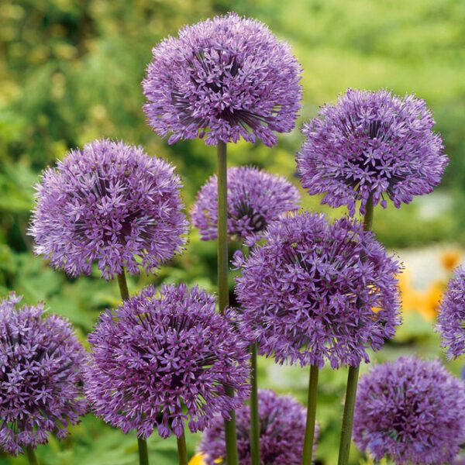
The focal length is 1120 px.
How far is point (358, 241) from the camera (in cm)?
75.9
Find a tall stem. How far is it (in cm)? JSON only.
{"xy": [311, 416], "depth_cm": 77.2}
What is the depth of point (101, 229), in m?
0.773
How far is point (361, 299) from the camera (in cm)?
75.0
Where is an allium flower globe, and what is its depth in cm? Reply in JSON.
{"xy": [166, 362], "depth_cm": 73.7}
